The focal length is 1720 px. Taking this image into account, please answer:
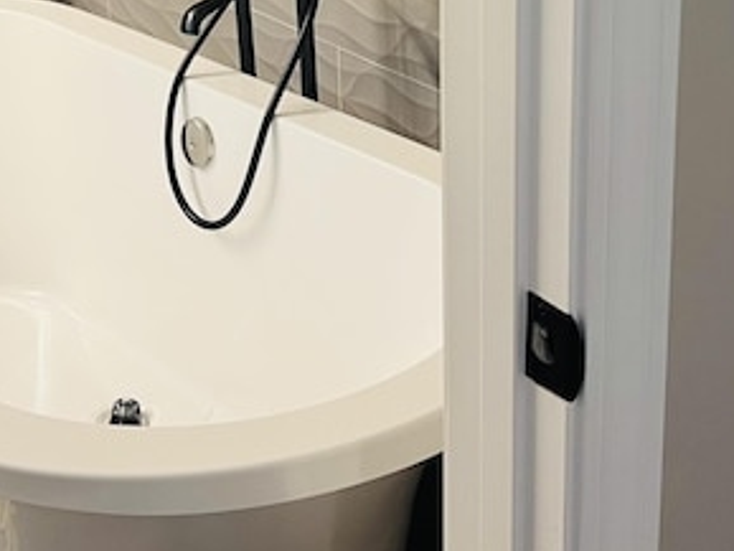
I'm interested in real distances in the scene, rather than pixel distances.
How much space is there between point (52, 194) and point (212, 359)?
1.70ft

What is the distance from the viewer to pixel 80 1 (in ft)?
11.8

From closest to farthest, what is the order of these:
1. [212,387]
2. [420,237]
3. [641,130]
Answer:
[641,130]
[420,237]
[212,387]

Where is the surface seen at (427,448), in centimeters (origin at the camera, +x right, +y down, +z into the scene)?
(6, 17, 164)

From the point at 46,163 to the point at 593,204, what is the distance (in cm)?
216

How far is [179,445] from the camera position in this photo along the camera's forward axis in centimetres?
158

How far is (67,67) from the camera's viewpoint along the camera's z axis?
2889mm

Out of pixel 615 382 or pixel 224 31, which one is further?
pixel 224 31

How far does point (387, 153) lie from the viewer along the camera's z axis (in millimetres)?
2313

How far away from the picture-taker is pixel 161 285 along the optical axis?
278cm

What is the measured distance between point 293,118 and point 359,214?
7.8 inches

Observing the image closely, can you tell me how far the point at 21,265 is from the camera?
121 inches

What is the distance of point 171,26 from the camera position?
126 inches

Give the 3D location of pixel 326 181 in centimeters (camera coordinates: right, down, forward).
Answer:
(-6, -13, 239)

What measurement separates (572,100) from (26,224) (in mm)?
2249

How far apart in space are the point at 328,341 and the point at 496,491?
4.53 feet

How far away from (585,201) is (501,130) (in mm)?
61

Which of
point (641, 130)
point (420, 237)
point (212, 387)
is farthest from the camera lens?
point (212, 387)

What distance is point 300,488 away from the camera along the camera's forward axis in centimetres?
159

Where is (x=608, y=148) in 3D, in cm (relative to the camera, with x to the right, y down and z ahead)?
(13, -7, 93)

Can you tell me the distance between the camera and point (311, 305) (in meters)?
2.46

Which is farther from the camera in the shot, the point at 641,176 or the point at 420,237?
the point at 420,237

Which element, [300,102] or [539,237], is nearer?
[539,237]
